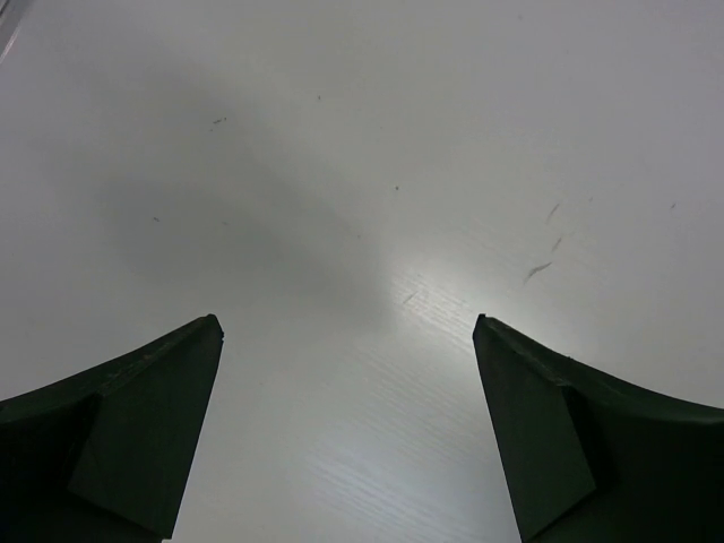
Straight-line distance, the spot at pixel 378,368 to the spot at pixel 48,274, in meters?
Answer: Around 0.217 m, point to point.
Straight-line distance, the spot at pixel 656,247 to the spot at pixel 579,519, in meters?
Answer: Around 0.279 m, point to point.
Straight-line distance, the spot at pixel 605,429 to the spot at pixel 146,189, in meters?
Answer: Around 0.279 m, point to point.
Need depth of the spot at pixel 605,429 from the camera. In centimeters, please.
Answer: Maybe 6.9 cm.
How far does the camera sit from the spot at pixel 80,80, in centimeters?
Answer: Its depth is about 26.6 cm.
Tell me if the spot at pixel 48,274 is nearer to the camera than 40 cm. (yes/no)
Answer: yes
